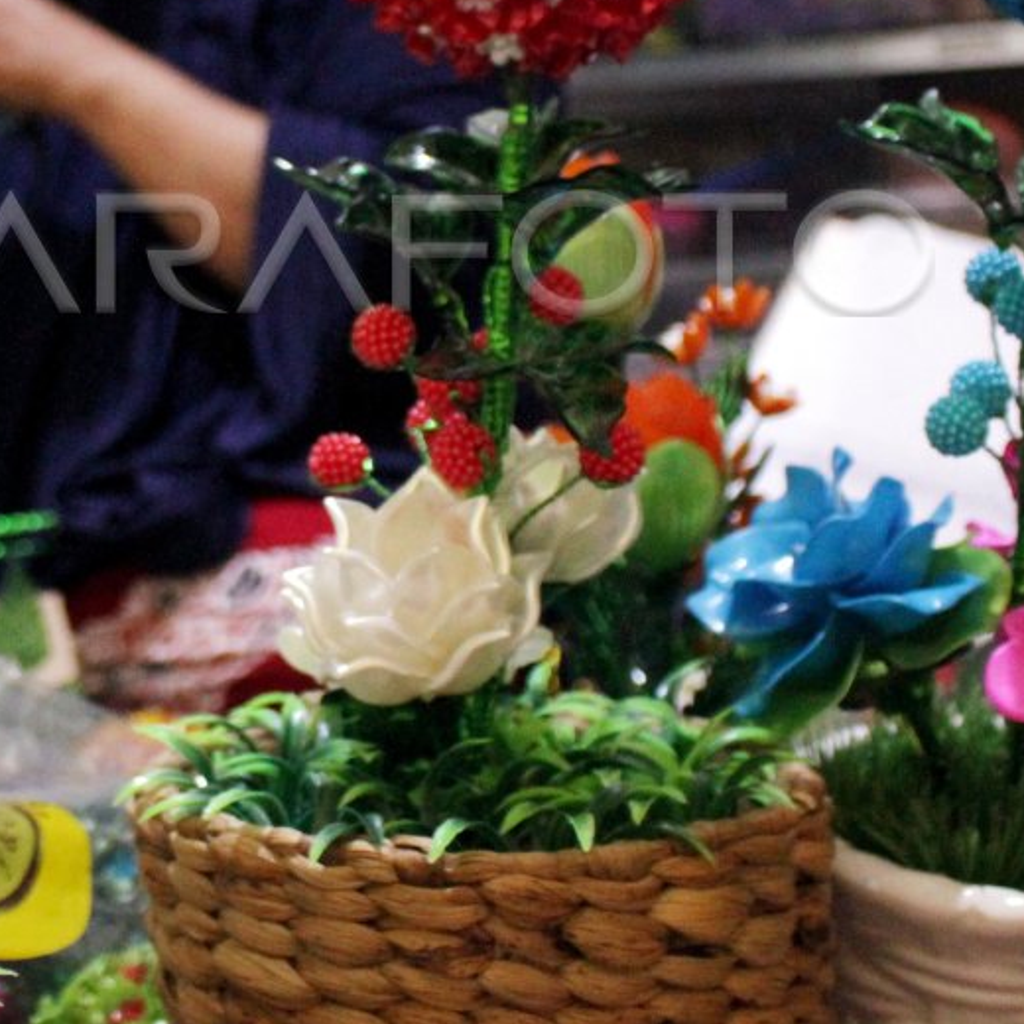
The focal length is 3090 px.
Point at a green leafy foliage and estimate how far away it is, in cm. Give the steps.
Location: (465, 770)
Edges: (144, 776), (778, 767)
Size in the image = √((778 − 144)² + (776 − 767)²) = 634 px
Physical size ≈ 18.5 cm
Distance = focal length × physical size ÷ size in the image = 3090 × 18.5 ÷ 634 = 90.2 cm
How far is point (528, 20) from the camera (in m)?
0.897
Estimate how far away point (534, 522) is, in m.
0.925
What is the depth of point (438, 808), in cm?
88.6
